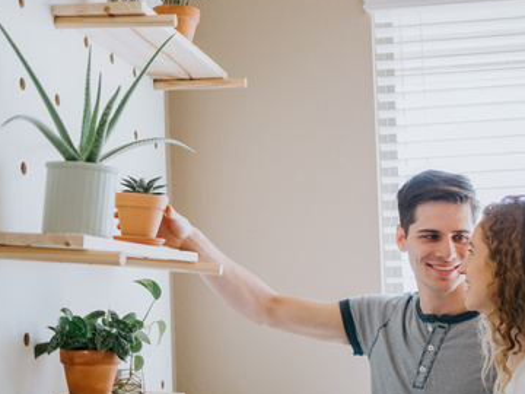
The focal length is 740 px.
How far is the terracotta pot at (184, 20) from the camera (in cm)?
177.0
